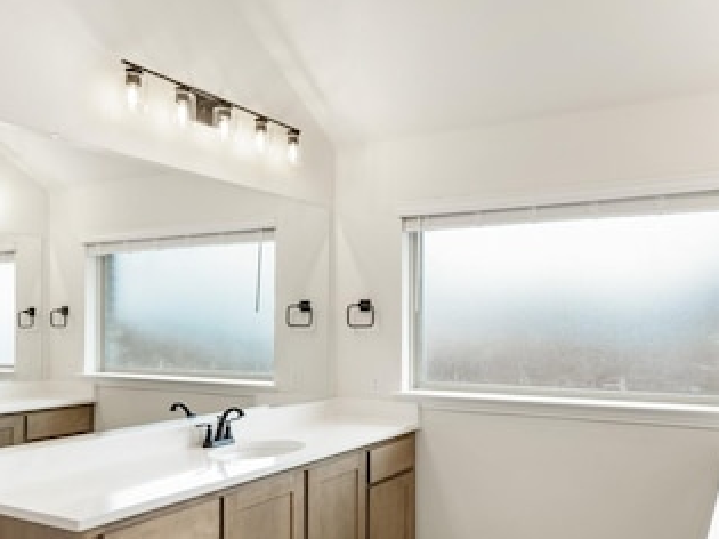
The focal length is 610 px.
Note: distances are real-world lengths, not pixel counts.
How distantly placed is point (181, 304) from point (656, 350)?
7.45 feet

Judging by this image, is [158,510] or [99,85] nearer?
[158,510]

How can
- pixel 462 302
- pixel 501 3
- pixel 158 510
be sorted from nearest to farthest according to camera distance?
pixel 158 510, pixel 501 3, pixel 462 302

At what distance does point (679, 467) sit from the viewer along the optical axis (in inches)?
97.2

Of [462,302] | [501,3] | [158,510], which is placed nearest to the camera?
[158,510]

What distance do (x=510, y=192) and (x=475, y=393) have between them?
3.50ft

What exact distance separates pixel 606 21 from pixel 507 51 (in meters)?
0.45

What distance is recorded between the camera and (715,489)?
2.39 metres

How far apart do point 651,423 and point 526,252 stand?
106 centimetres

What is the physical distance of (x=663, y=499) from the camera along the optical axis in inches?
98.5

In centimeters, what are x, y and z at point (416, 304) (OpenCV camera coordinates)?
(34, 20, 341)

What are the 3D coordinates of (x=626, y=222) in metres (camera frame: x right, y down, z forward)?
(1.31, -0.23, 2.82)

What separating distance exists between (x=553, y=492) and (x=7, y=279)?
2.39 m

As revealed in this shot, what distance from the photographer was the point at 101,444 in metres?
2.52

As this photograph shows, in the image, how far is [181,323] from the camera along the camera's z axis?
3090 mm

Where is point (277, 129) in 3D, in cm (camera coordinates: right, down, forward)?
(-39, -72, 335)

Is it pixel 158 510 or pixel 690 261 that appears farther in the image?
pixel 690 261

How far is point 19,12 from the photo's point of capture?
236cm

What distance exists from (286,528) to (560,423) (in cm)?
132

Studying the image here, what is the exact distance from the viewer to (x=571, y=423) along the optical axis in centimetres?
277

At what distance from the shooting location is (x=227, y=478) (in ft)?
7.43

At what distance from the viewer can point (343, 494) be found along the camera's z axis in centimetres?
277

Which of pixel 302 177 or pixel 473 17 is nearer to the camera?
pixel 473 17
